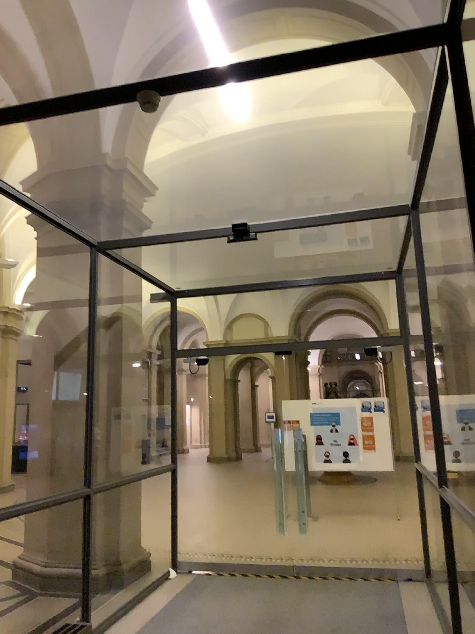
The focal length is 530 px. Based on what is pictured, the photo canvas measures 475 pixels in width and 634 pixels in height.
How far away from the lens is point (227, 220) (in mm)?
4324

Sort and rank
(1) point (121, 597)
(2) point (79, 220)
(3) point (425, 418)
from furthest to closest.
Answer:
(1) point (121, 597) → (2) point (79, 220) → (3) point (425, 418)

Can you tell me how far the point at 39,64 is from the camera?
237 centimetres

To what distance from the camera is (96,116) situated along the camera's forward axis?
277 cm

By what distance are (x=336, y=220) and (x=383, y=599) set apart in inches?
130

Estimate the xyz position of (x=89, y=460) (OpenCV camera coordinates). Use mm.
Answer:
(-1219, 1243, 4352)

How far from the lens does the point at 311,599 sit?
4.70 meters

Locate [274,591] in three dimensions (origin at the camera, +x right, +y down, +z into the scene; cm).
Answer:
(35, 260, 486)

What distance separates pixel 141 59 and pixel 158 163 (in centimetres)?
105

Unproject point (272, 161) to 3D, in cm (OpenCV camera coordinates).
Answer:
(23, -96, 338)

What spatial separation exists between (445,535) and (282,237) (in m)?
2.68

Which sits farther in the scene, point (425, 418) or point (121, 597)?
point (121, 597)

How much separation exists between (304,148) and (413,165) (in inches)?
30.3

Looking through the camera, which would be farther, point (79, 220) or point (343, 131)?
point (79, 220)

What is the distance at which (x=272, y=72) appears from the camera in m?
2.38

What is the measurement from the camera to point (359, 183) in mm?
3711

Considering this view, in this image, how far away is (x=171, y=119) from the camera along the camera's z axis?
300 centimetres

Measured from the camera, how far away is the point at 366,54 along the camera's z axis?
2.19m

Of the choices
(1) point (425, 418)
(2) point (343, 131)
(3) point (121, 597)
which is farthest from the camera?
(3) point (121, 597)

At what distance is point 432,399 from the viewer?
12.4 feet

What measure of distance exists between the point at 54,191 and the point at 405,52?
8.20ft

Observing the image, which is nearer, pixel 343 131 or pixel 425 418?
pixel 343 131

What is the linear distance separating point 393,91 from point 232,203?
5.14 feet
